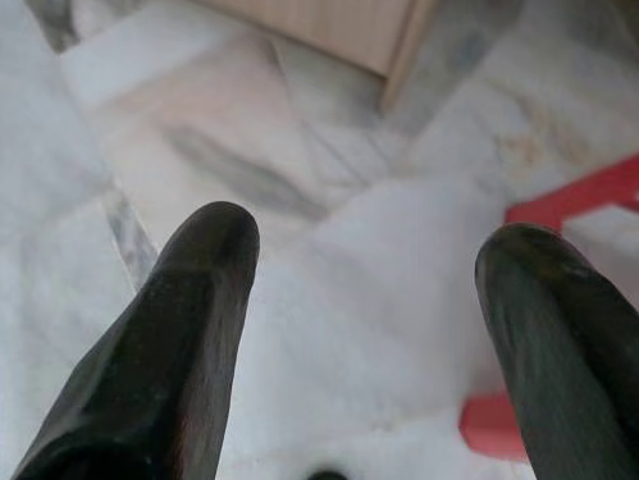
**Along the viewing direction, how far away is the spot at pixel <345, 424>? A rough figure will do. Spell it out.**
Twenty-five inches.

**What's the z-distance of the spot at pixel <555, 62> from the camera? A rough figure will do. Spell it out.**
Thirty-two inches.

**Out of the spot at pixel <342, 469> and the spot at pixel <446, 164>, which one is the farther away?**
The spot at pixel <446, 164>.

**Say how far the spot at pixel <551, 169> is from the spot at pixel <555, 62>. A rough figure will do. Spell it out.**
Eight inches.

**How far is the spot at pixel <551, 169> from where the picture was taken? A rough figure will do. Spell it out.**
Thirty inches.

